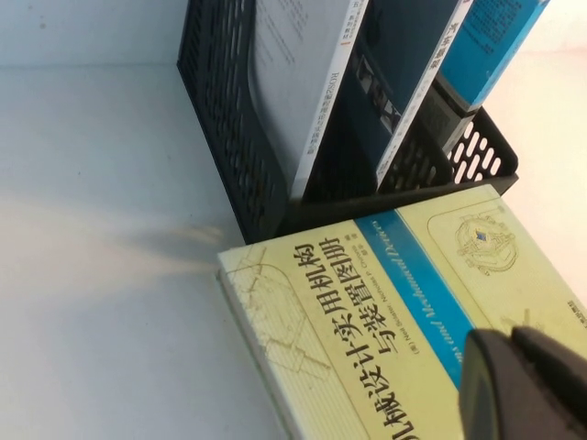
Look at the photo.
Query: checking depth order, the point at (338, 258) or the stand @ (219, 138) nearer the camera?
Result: the point at (338, 258)
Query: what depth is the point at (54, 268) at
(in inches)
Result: roughly 17.0 inches
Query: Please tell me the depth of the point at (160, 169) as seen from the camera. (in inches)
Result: roughly 20.6 inches
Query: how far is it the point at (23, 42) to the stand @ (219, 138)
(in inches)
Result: roughly 8.0 inches
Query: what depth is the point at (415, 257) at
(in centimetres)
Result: roughly 42.2 centimetres
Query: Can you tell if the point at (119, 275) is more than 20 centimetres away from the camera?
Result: yes
